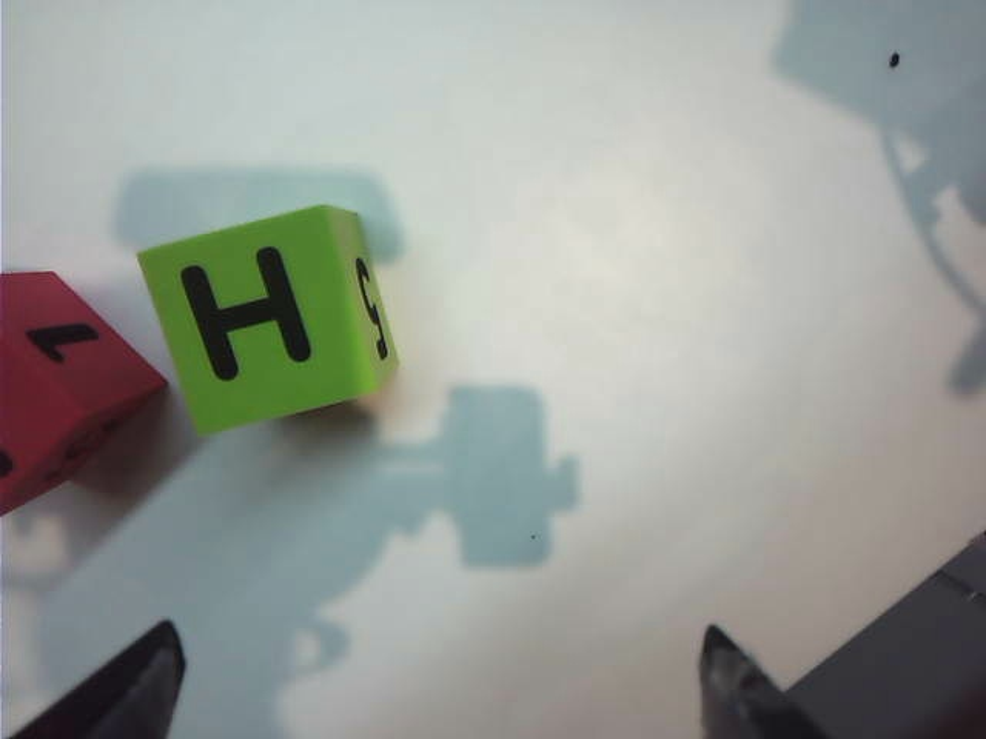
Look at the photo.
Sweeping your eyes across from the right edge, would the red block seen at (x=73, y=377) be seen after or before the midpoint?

after

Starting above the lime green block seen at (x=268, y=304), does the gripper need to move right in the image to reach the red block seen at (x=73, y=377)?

no

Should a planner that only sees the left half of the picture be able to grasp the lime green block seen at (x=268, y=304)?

yes

